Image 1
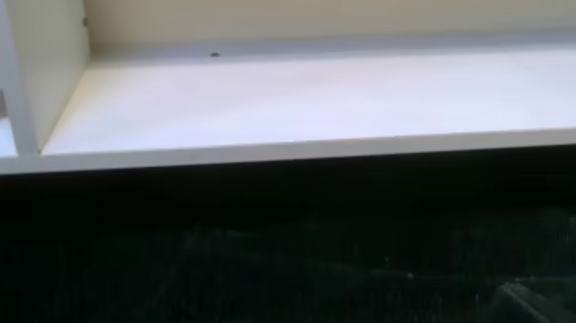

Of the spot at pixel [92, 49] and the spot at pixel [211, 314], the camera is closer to the spot at pixel [211, 314].
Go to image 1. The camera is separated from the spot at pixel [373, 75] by 42 cm.
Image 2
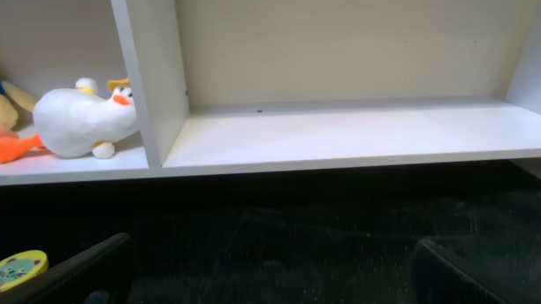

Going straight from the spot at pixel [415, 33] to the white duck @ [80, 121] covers 48 cm.
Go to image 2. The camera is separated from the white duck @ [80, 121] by 30 cm.
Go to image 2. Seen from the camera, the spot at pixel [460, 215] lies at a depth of 36 cm.
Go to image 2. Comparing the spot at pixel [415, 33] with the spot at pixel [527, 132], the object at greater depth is the spot at pixel [415, 33].
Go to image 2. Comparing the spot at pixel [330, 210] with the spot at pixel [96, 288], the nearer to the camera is the spot at pixel [96, 288].
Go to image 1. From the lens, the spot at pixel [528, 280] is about 35 cm away.
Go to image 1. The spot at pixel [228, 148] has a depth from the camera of 31 cm.
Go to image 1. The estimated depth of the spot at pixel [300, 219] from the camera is 40 cm.
